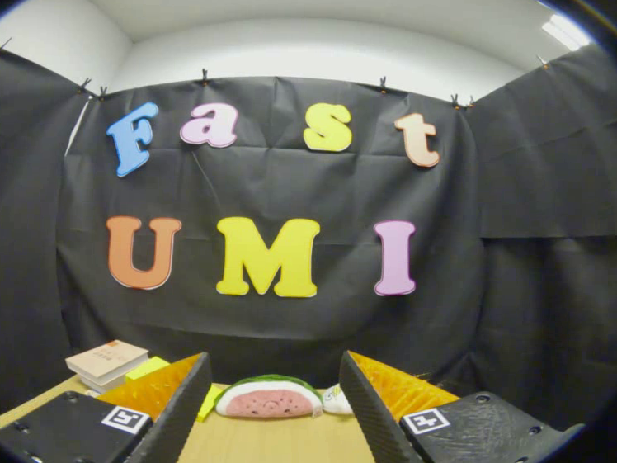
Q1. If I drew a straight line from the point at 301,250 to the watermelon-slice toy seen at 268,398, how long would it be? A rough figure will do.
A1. Estimated: 55cm.

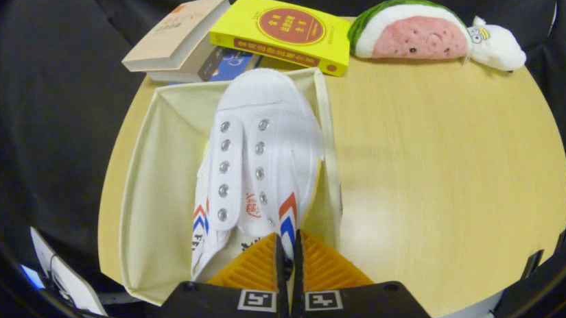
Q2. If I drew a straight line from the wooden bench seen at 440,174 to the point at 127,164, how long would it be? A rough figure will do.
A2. Estimated: 59cm.

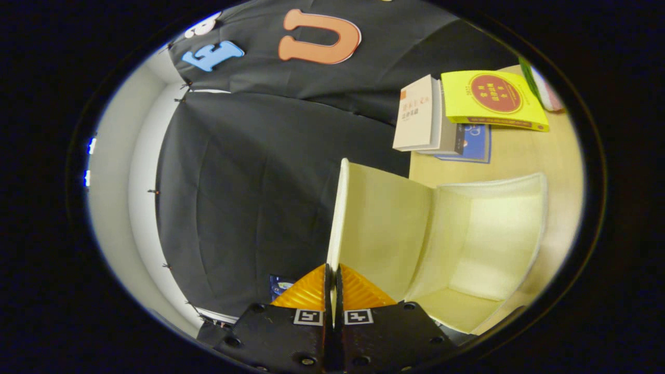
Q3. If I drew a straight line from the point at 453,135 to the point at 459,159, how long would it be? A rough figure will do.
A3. Estimated: 9cm.

